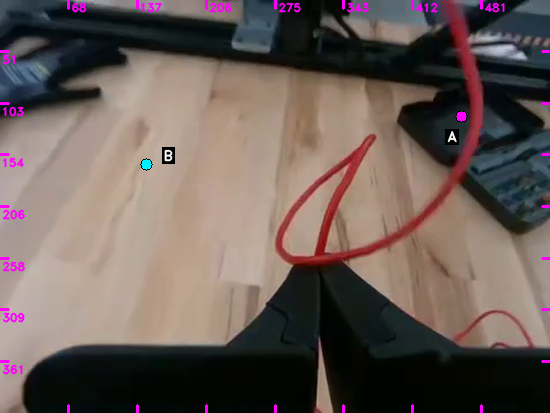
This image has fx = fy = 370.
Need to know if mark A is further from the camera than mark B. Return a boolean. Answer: True
